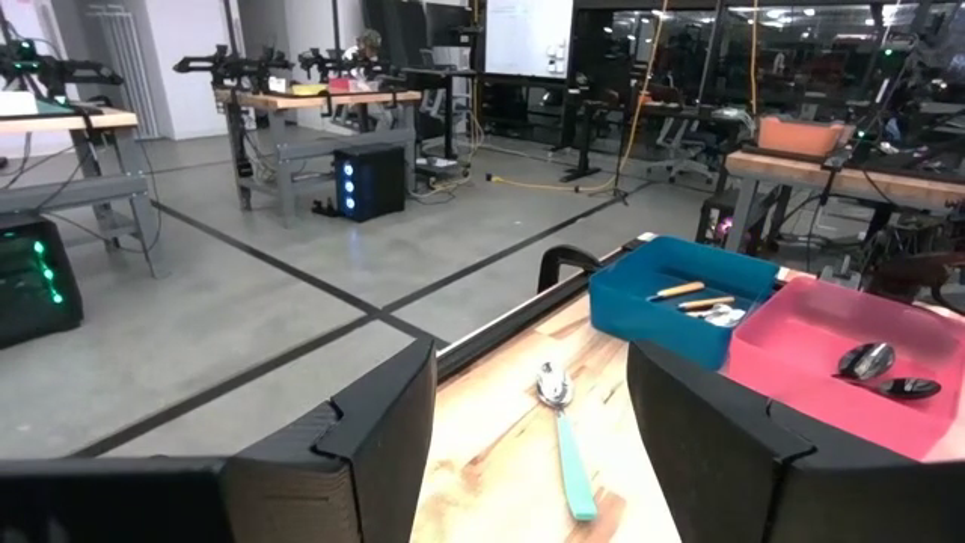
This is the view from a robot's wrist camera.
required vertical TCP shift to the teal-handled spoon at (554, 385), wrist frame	Down by 22.3 centimetres
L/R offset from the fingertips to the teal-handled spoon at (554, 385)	Right by 5.7 centimetres
